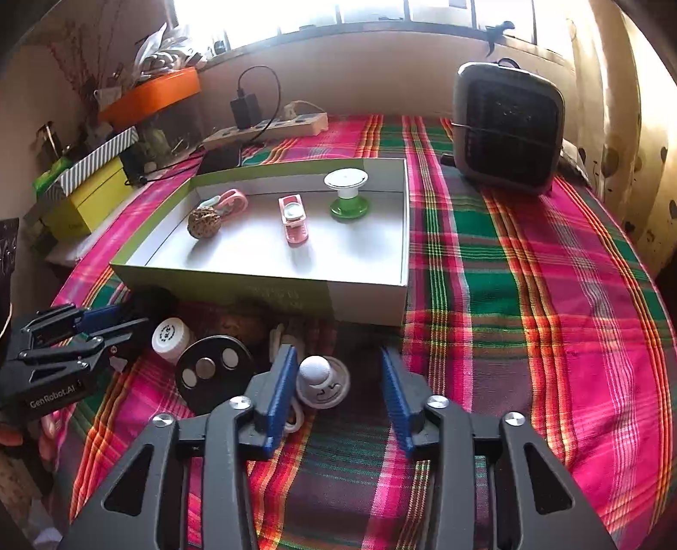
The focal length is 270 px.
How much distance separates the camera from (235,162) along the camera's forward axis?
13.45 inches

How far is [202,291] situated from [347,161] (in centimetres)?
16.5

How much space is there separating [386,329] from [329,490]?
0.090 m

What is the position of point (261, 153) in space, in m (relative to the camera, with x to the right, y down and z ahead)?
(-0.120, -0.191, 0.372)

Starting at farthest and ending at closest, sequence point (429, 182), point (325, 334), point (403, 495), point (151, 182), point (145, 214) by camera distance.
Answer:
point (151, 182) → point (145, 214) → point (429, 182) → point (325, 334) → point (403, 495)

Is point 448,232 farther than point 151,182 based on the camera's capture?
No

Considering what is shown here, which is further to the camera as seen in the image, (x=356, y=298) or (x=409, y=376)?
(x=356, y=298)

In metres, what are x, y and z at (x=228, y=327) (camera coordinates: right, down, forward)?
(-0.059, 0.028, 0.131)

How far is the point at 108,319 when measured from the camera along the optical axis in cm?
14.5

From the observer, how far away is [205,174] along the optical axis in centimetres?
26.0

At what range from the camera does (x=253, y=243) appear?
213mm

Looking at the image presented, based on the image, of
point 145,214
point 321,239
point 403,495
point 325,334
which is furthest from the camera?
point 145,214

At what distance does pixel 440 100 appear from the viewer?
1.430 feet

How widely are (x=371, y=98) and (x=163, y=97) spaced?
455 millimetres

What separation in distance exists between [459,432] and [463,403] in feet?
0.199

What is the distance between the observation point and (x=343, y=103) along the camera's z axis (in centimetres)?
49.2

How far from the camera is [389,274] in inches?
6.76

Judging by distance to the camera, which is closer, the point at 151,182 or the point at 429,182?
the point at 429,182

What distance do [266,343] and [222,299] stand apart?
1.83 inches

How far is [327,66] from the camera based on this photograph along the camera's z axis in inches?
17.32

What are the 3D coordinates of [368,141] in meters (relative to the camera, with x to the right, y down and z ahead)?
(0.045, -0.200, 0.359)

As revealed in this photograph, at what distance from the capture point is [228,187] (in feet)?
0.877

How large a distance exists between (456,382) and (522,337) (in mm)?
54
